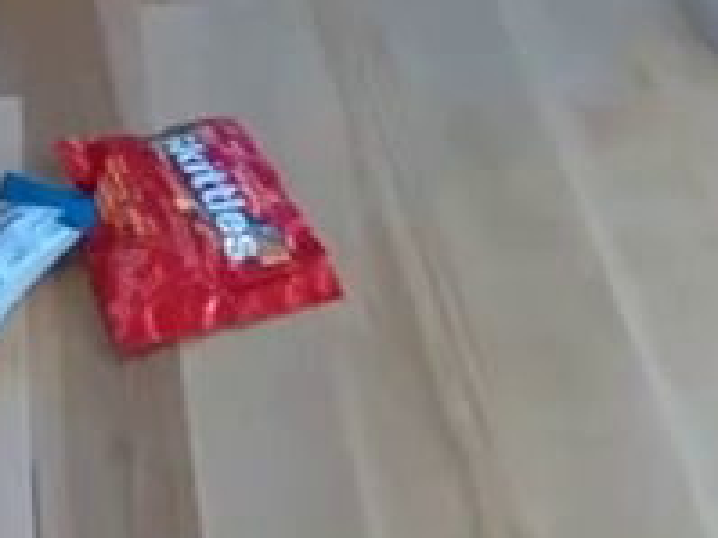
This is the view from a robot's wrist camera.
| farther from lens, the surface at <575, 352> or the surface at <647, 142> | The surface at <647, 142>. |
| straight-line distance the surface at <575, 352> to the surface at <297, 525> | 10.4 cm. |
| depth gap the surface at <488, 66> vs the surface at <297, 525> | 13.8 cm. |
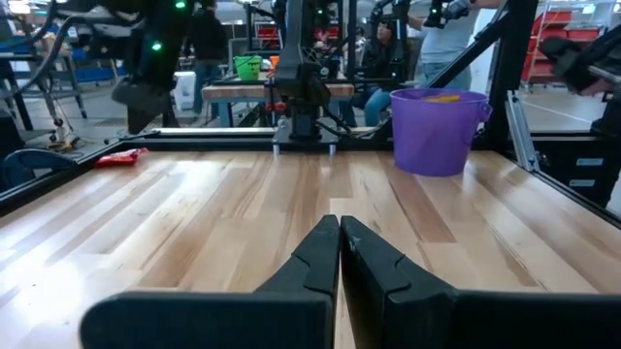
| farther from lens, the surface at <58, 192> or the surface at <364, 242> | The surface at <58, 192>. |
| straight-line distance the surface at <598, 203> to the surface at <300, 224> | 61.4 cm. |
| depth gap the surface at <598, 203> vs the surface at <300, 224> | 23.6 cm. |
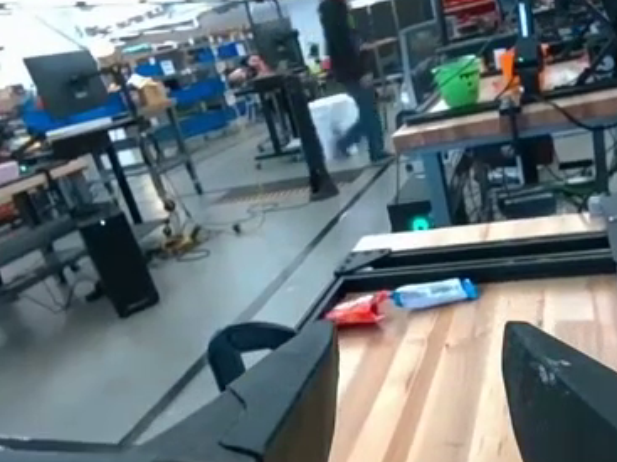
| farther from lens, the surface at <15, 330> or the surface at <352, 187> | The surface at <352, 187>. |
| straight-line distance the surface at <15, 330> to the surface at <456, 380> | 377.7 cm. |
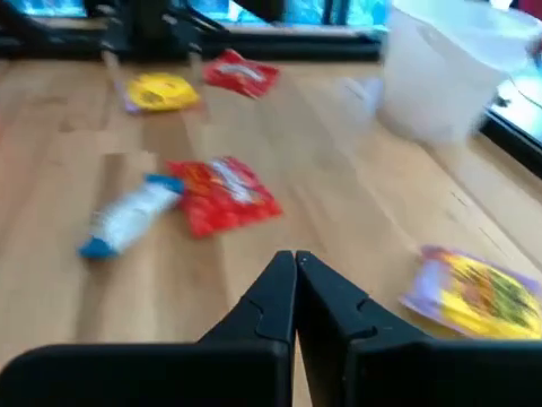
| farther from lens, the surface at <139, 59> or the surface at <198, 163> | The surface at <139, 59>. |
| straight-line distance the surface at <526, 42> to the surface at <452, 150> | 11.3 cm. |
